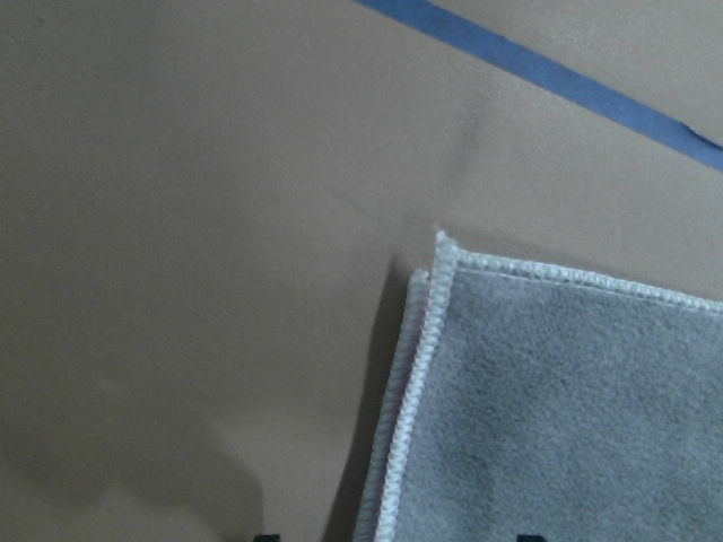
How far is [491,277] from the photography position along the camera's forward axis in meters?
0.17

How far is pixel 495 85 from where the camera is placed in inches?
6.80

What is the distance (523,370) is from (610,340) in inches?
1.31

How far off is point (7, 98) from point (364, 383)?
132 mm

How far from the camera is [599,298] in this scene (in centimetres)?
17.5

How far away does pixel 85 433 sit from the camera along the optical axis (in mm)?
150

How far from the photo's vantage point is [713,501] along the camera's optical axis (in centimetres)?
18.6

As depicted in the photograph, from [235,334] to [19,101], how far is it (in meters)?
0.09

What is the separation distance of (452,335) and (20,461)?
0.429 ft

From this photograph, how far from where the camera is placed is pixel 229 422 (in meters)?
0.16

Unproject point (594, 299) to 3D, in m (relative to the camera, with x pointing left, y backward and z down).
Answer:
(-0.077, -0.174, 0.009)

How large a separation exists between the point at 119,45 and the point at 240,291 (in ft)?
0.26

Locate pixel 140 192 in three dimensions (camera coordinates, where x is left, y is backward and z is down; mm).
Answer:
(64, -153, -24)

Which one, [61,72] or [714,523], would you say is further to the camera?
[714,523]

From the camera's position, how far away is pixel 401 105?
16.7cm

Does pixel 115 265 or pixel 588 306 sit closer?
pixel 115 265

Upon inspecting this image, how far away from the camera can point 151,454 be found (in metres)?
0.15

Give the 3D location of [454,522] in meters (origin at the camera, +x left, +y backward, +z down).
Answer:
(-0.030, -0.168, 0.080)

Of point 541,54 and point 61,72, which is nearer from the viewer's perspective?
point 61,72

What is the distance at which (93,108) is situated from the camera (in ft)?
0.49

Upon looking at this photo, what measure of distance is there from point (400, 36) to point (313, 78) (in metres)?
0.03
